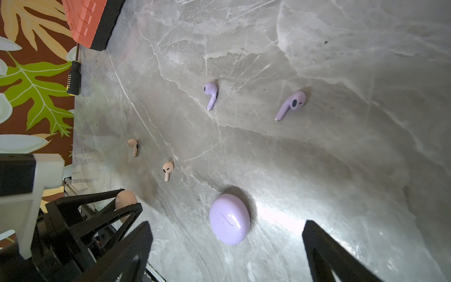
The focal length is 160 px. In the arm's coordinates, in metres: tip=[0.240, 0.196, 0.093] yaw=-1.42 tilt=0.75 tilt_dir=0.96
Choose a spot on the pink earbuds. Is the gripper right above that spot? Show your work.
Pink earbuds: pixel (133, 146)
Going straight down, the gripper lands at: (270, 195)
Gap right in the image ≈ -0.258 m
Gap up in the image ≈ 0.045 m
Image right, in the arm's axes = (cos(yaw), sin(yaw)) = (cos(-1.42), sin(-1.42)) = (0.150, -0.989)
Image up, in the arm's axes = (-sin(yaw), cos(yaw)) = (0.989, 0.150)
Move = gap right * image right + gap up * image up = -0.258 * (0.150, -0.989) + 0.045 * (0.989, 0.150) = (0.006, 0.262) m
New position = tip + move = (0.240, 0.196) + (0.006, 0.262) = (0.246, 0.458) m
Distance to move = sqrt(0.006^2 + 0.262^2) = 0.262 m
Lined up (within 0.02 m)? 0.262 >= 0.02, so no
